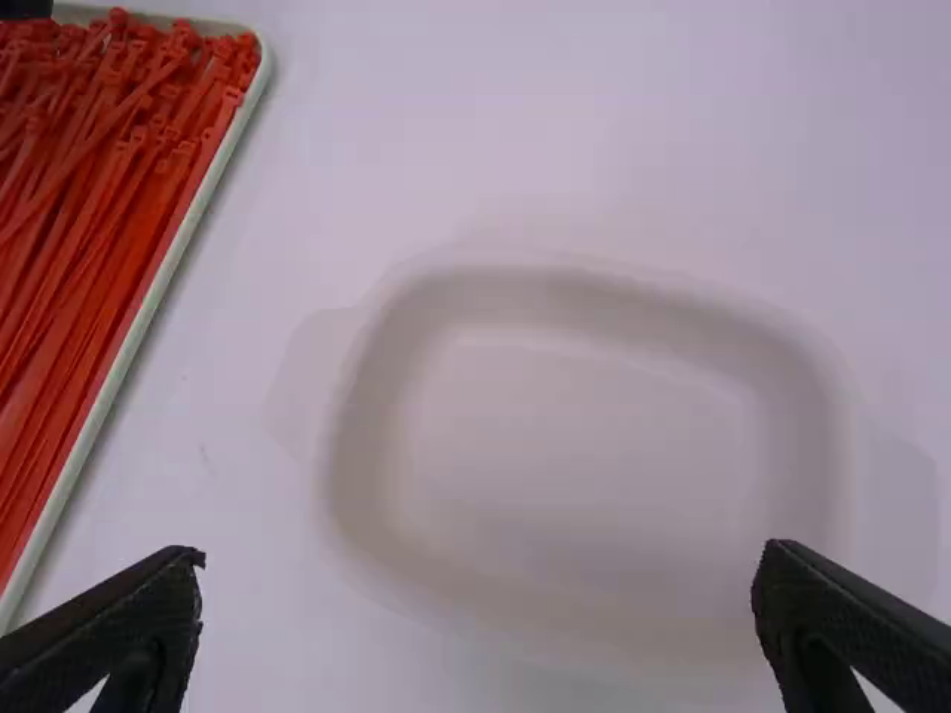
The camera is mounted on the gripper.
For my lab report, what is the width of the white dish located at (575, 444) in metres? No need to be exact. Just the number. 0.18
